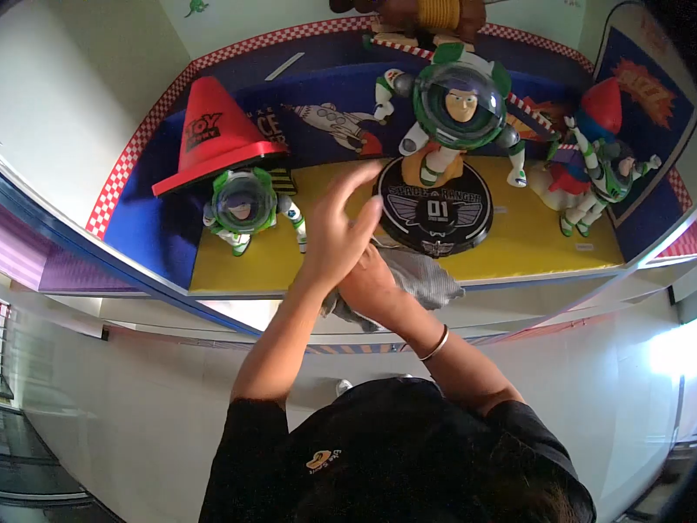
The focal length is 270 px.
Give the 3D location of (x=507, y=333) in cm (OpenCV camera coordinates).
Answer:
(68.5, 30.2, 98.1)

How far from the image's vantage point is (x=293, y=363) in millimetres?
317

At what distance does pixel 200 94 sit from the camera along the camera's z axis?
0.255 meters

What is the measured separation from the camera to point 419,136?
11.23 inches

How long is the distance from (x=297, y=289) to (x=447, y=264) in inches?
8.84

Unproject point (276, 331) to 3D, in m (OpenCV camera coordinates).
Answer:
(-0.084, 0.083, 0.303)

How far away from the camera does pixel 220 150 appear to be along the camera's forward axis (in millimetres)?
247

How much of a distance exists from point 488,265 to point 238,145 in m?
0.374

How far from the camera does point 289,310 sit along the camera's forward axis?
0.965 ft

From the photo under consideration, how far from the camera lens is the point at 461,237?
1.261 ft

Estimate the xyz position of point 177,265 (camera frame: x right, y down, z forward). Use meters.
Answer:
(-0.303, 0.007, 0.412)

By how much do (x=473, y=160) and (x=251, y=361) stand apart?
0.487m

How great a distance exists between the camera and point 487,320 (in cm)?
82.6

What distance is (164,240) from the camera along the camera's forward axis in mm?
382

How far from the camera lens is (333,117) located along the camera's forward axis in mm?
394

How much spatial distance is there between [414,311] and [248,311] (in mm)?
458
